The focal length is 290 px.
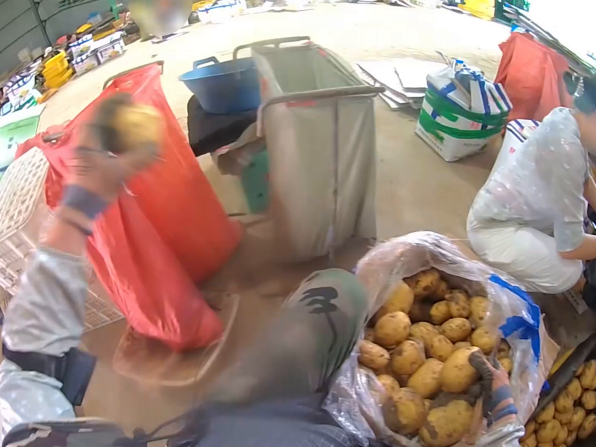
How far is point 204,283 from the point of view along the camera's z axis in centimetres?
101.0

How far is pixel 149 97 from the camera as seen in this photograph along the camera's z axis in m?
0.610

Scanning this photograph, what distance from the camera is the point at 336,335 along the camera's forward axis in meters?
0.453

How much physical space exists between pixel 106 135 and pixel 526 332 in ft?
2.773

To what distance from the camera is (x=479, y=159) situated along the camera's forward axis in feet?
4.481

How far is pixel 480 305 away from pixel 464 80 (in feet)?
3.534

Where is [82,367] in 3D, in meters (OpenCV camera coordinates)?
(-0.242, 0.161, 0.233)

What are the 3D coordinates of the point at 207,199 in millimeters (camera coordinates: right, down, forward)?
(-267, -73, 832)

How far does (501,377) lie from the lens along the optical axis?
0.374 metres

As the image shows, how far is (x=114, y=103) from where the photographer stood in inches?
10.31

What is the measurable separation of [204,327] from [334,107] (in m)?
0.741

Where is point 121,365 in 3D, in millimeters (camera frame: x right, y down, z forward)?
(-595, 480, 770)

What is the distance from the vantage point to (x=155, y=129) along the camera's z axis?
290 mm

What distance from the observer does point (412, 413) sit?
1.407ft

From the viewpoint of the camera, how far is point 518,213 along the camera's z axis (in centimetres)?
73.3

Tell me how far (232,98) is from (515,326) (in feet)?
3.239
